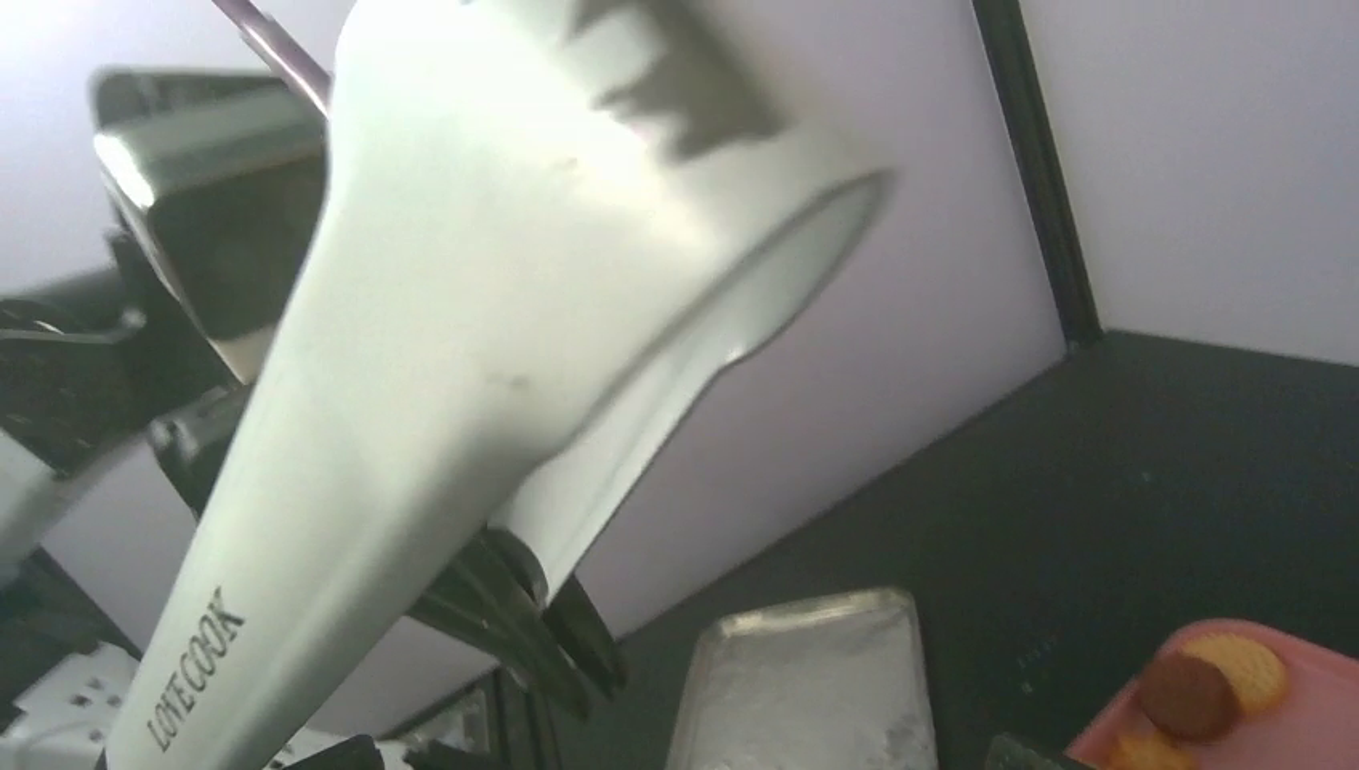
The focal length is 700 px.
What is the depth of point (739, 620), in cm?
60.9
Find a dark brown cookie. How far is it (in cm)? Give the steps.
Position in the image: (1186, 698)
Edge pixels: (1159, 728), (1218, 669)
Size in pixels = √((1218 - 1159)² + (728 - 669)²) = 83 px
Real size ≈ 4.4 cm
Depth = focal length × real size / size in pixels = 700 × 4.4 / 83 = 37.1 cm
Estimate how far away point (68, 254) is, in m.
0.519
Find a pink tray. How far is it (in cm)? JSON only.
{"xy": [1305, 737], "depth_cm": 34.7}
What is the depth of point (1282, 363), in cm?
59.8
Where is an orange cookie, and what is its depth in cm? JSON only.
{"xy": [1247, 661], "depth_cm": 37.9}
